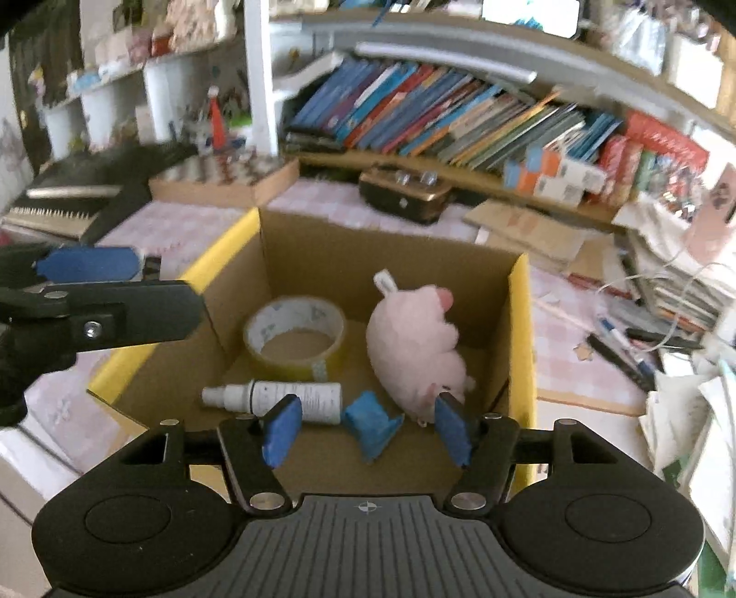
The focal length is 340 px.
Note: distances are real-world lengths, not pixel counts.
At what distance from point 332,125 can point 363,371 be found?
54.7 centimetres

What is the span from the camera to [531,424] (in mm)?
149

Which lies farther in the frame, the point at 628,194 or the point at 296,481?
the point at 628,194

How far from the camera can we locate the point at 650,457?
232 millimetres

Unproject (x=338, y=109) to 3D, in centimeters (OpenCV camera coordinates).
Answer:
(-6.2, -41.8, 59.5)

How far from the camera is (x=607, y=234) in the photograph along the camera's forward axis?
0.504 m

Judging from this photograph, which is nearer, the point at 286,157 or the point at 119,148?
the point at 286,157

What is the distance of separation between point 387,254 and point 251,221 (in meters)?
0.125

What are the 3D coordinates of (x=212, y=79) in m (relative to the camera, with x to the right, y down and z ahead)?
(-0.484, -0.740, 0.789)

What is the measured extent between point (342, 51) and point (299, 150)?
0.223 meters

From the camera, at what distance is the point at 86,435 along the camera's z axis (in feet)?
0.792

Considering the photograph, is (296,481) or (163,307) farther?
(296,481)

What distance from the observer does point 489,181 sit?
56.7cm

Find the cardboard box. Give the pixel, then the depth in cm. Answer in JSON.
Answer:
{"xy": [522, 322], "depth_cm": 21.0}

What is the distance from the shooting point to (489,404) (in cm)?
24.2

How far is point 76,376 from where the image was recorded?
0.944 ft

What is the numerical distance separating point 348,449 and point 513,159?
1.883ft

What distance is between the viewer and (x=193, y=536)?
42 millimetres
